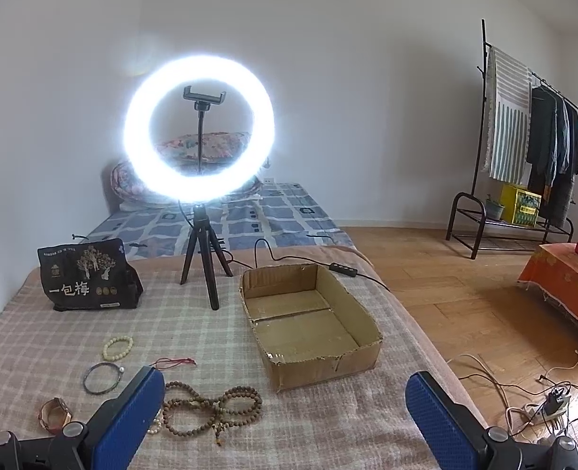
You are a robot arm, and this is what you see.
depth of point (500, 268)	1.541 metres
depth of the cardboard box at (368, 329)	0.424 metres
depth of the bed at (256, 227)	1.039 metres
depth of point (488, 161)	1.575 metres
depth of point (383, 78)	1.694 metres
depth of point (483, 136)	1.568 metres
